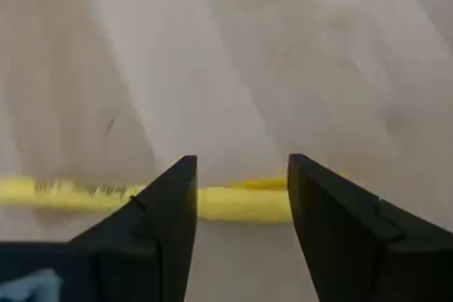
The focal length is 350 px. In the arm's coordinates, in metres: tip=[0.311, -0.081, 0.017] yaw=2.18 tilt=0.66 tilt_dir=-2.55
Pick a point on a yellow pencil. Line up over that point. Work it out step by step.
Yellow pencil: pixel (66, 195)
Where the gripper would land: (234, 176)
Gap right in the image ≈ -0.063 m
Gap up in the image ≈ -0.008 m
Image right, in the arm's axes = (cos(yaw), sin(yaw)) = (cos(2.18), sin(2.18)) = (-0.572, 0.820)
Image up, in the arm's axes = (-sin(yaw), cos(yaw)) = (-0.820, -0.572)
Move = gap right * image right + gap up * image up = -0.063 * (-0.572, 0.820) + (-0.008) * (-0.820, -0.572) = (0.043, -0.047) m
Goal = tip + move = (0.311, -0.081) + (0.043, -0.047) = (0.354, -0.128) m
Distance to move = sqrt(0.043^2 + (-0.047)^2) = 0.064 m
Lined up before moving (within 0.02 m)? 0.064 >= 0.02, so no
